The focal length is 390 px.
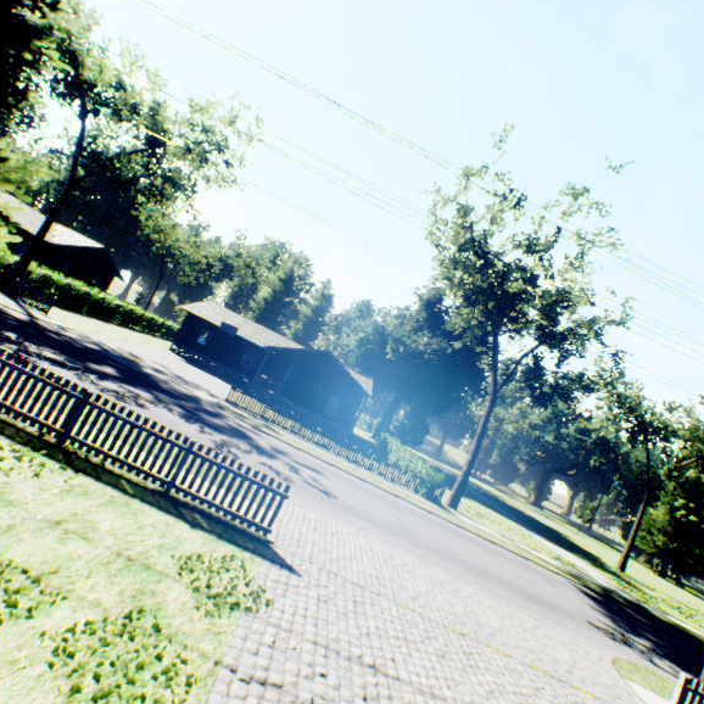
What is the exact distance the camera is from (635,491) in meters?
75.9

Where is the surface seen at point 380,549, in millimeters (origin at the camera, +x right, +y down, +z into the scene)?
(855, 5840, 11416)

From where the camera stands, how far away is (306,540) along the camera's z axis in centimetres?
962

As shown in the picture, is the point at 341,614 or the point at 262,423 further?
the point at 262,423

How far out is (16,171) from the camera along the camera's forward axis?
9.52 m

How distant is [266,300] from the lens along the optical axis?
73.3 meters

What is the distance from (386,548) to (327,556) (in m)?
3.21

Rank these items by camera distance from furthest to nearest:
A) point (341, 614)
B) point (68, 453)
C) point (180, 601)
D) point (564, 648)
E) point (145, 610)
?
point (564, 648) > point (68, 453) > point (341, 614) > point (180, 601) > point (145, 610)

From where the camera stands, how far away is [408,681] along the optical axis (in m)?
6.17

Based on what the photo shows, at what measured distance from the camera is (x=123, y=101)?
1179 inches

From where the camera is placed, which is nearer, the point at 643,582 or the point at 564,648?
the point at 564,648

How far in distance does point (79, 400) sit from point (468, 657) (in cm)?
981

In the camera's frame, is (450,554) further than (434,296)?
No

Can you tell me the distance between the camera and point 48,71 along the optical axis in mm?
8841

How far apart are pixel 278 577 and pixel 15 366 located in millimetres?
7281

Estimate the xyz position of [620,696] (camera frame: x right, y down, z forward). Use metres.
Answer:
(6.54, 8.38, 9.26)

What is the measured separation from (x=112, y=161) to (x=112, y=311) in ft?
58.6

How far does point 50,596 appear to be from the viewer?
15.4 ft

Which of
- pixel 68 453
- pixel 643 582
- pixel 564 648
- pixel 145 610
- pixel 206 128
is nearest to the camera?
pixel 145 610

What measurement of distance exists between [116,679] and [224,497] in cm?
466

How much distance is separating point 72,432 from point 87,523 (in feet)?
10.3

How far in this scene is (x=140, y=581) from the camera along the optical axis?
221 inches

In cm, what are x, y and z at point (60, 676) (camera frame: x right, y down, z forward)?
(-282, 315, 383)
